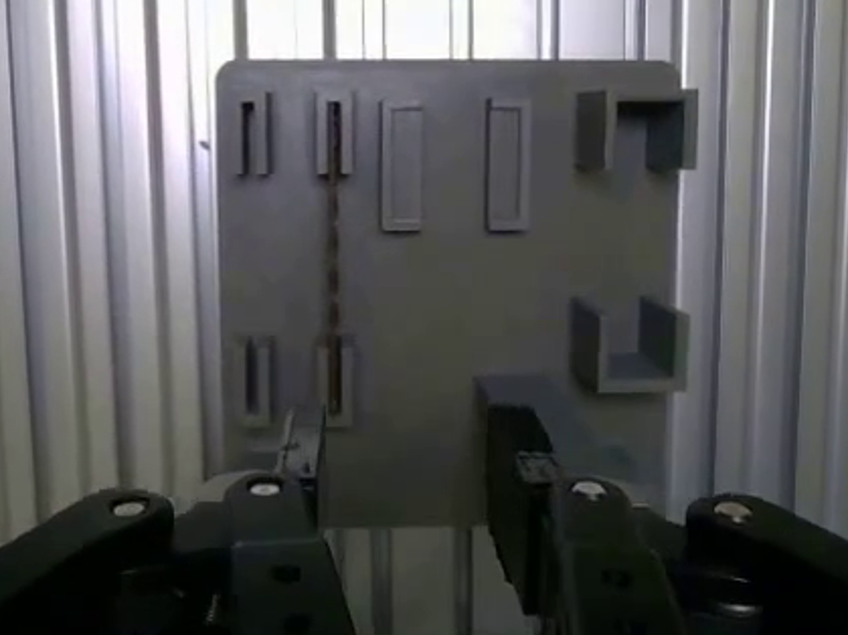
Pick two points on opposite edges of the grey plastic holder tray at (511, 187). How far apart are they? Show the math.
Physical size ~ 21.4 cm
Edges: (456, 63), (456, 522)
Size in the image = 522 - 63 = 459 px
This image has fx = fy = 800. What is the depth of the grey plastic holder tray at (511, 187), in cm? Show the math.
Depth = focal length * physical size / size in the image = 800 * 21.4 / 459 = 37.3 cm
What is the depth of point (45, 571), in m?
0.090
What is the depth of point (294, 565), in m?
0.092
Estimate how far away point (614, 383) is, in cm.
33.4
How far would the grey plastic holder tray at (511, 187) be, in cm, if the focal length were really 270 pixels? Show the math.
Depth = focal length * physical size / size in the image = 270 * 21.4 / 459 = 12.6 cm
